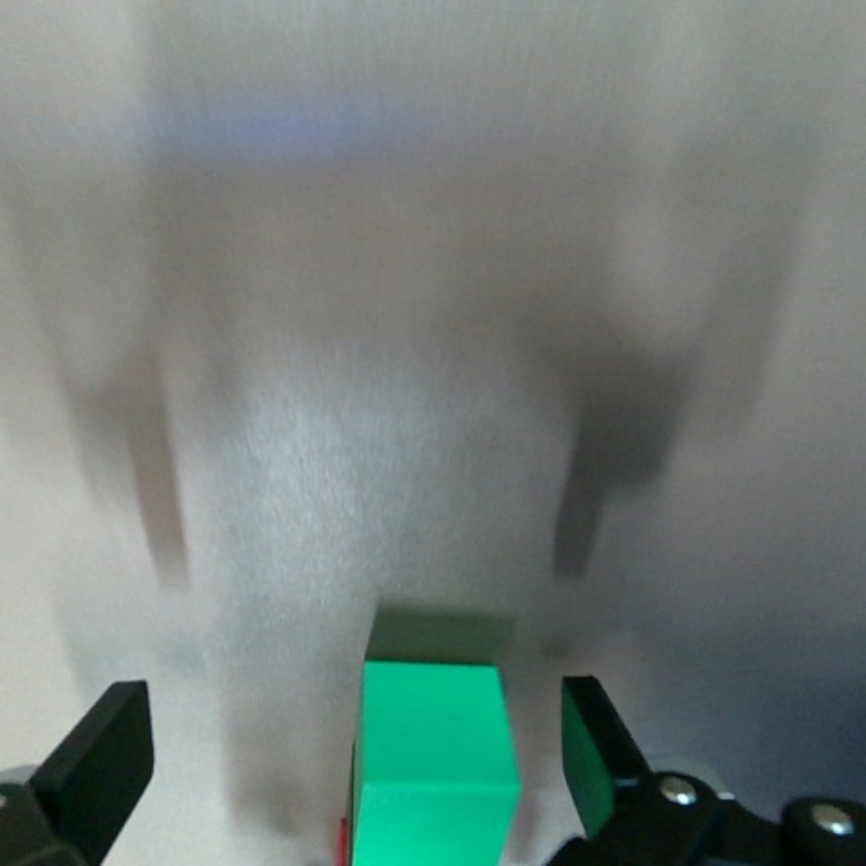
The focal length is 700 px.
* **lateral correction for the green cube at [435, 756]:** right
